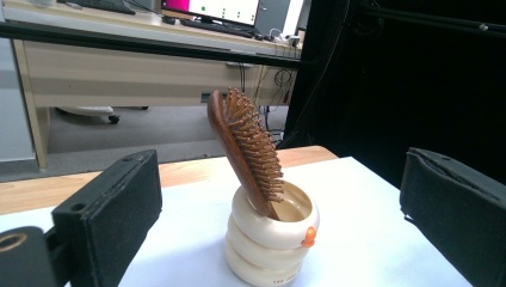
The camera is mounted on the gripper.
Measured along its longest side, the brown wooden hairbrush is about 11 cm.
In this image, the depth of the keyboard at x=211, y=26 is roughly 153 cm.
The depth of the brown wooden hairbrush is 22 cm.
